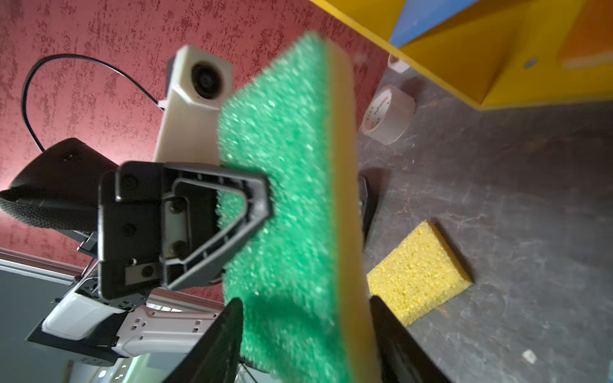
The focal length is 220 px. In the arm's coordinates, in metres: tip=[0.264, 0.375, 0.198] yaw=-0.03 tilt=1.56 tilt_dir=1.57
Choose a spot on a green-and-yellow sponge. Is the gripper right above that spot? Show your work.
Green-and-yellow sponge: pixel (288, 166)
Spot straight below the gripper: below the image
Gap right in the image ≈ 0.051 m
Gap up in the image ≈ 0.013 m
Image right, in the arm's axes = (cos(yaw), sin(yaw)) = (cos(-0.03), sin(-0.03)) = (1.000, -0.030)
Image up, in the arm's axes = (-sin(yaw), cos(yaw)) = (0.030, 1.000)
Move = gap right × image right + gap up × image up = 0.051 × (1.000, -0.030) + 0.013 × (0.030, 1.000) = (0.051, 0.011) m
New position = tip + move = (0.264, 0.375) + (0.051, 0.011) = (0.315, 0.386) m
Length of the move = √(0.051² + 0.011²) = 0.052 m
Lined up (within 0.02 m)? 0.052 ≥ 0.02, so no
